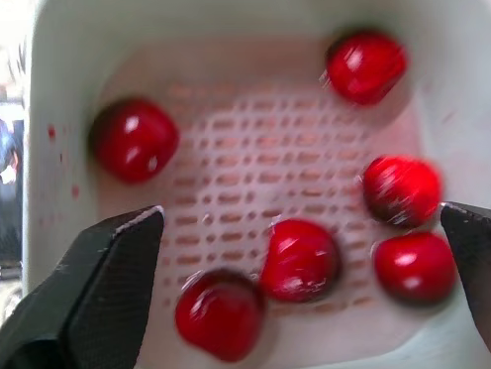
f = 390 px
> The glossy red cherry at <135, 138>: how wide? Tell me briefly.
The glossy red cherry at <135, 138>: about 2.9 cm.
